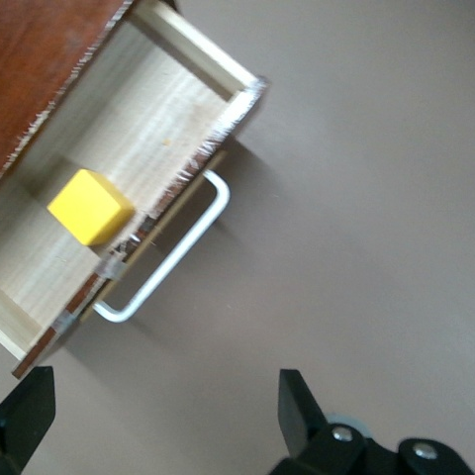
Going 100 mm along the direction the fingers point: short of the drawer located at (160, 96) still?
yes

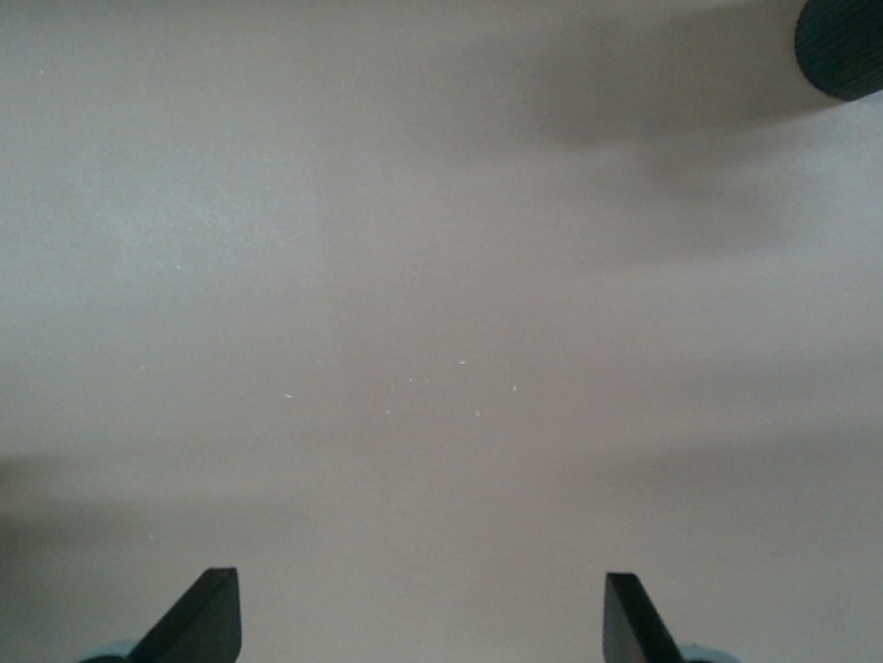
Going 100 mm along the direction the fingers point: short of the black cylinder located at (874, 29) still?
yes

